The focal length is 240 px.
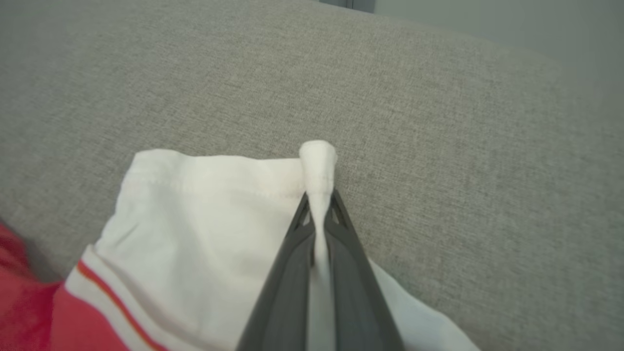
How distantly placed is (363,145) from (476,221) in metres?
0.066

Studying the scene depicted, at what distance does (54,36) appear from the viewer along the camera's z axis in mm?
173

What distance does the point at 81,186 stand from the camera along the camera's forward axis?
0.120m

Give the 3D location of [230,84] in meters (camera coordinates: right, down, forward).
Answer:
(-0.052, -0.057, 0.149)

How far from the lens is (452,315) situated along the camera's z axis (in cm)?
9.9

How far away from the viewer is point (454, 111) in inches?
5.74

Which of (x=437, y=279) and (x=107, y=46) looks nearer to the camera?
(x=437, y=279)

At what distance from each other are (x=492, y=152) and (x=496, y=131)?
1.6cm

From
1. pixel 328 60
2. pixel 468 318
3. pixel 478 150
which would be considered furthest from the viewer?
pixel 328 60

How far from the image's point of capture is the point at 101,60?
15.9 centimetres

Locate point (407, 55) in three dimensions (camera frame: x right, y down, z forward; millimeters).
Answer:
(66, -84, 167)

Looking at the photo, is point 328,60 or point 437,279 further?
point 328,60

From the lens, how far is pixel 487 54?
0.552 feet

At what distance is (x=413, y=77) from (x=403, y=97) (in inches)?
0.81

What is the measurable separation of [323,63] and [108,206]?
0.149 m

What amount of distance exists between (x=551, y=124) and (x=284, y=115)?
6.42 inches

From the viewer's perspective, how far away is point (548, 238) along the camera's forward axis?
0.111 m

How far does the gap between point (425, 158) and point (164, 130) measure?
14.5 centimetres

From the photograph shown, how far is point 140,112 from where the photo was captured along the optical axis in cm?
13.8

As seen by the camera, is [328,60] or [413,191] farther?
[328,60]

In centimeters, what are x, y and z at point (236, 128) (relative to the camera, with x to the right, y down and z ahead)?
(-4.3, -2.6, 13.4)

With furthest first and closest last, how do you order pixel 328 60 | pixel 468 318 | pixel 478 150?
pixel 328 60 → pixel 478 150 → pixel 468 318

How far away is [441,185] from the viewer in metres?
0.122
